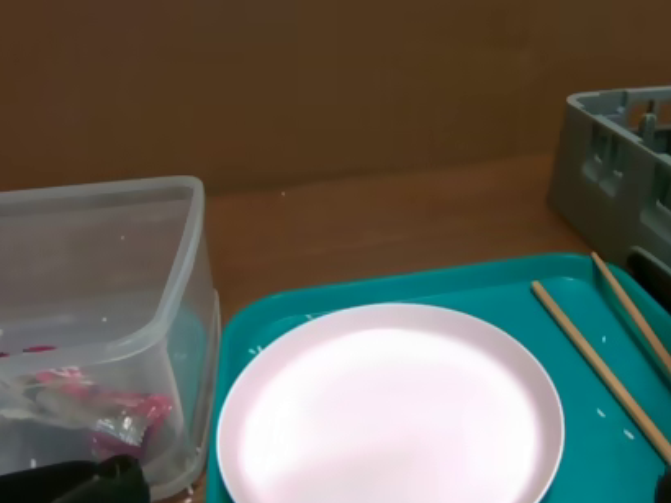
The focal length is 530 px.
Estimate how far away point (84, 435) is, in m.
0.23
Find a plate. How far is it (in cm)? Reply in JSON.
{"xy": [390, 430], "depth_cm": 30.0}
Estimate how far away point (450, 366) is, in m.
0.34
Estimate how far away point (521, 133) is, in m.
0.63
